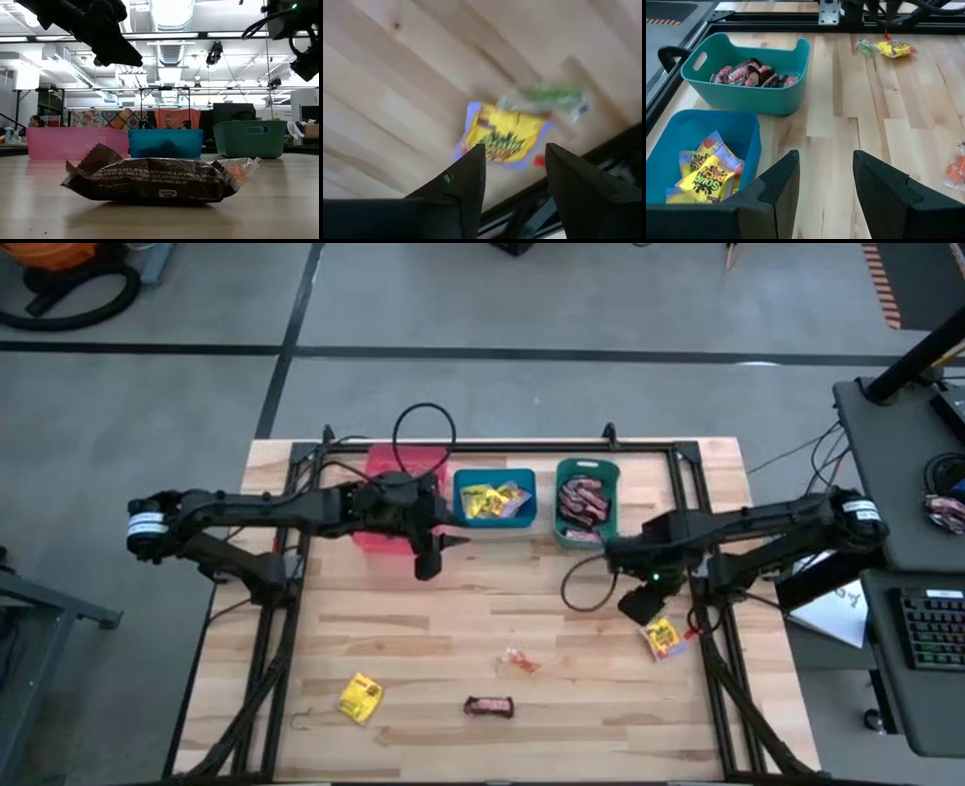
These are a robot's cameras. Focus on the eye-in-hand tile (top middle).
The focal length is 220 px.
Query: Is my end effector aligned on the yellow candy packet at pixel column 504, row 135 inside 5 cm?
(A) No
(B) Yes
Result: B
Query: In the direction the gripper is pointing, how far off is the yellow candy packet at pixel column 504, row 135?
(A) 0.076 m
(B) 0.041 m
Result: A
